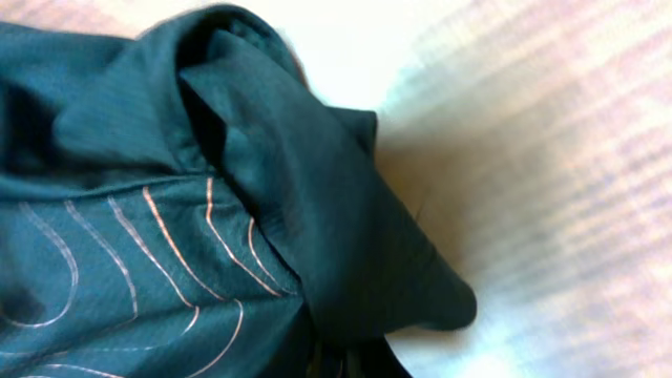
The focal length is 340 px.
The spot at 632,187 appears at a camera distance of 85mm.
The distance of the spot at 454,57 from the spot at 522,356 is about 84mm.
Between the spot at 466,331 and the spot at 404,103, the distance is 66mm.
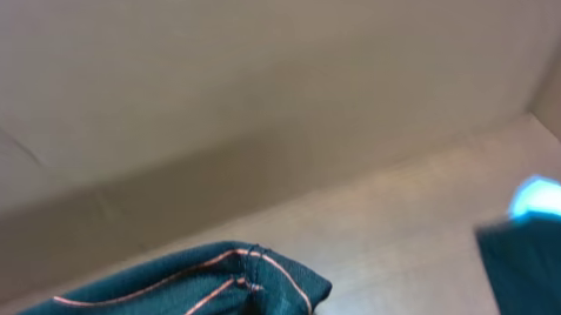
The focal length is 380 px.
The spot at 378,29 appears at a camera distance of 405mm.
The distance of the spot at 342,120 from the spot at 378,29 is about 132mm.
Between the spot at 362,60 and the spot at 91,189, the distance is 358mm.
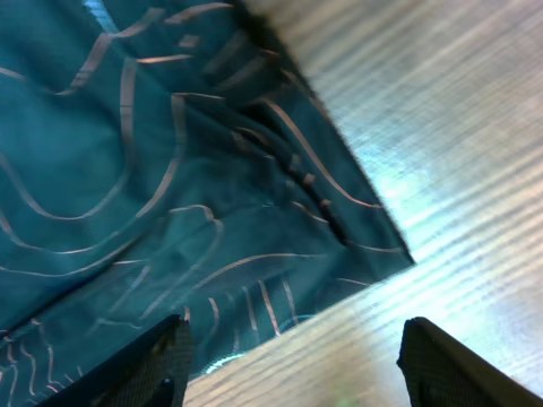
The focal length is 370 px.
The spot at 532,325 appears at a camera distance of 219mm.
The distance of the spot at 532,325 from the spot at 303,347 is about 145mm.
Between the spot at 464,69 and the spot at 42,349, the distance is 244mm.
